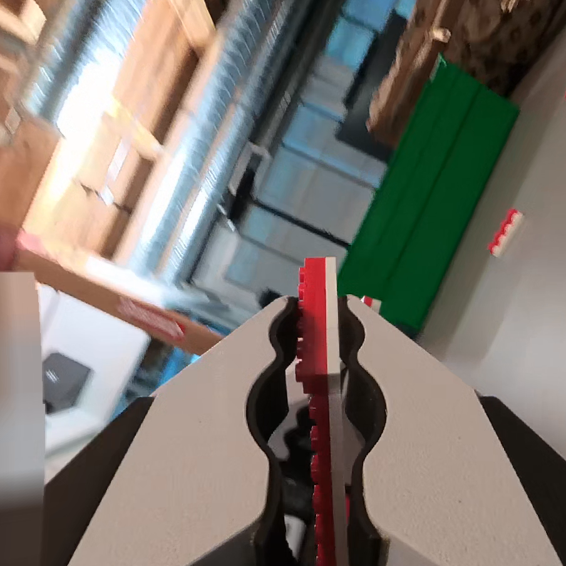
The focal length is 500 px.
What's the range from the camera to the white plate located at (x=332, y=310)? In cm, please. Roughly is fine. about 13 centimetres
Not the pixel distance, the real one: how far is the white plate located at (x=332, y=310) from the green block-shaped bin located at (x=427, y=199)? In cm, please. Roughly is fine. about 43 centimetres
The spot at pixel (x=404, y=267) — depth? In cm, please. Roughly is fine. about 51 centimetres
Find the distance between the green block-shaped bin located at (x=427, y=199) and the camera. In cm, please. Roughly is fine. about 53 centimetres
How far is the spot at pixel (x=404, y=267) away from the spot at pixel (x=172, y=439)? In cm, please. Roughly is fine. about 45 centimetres
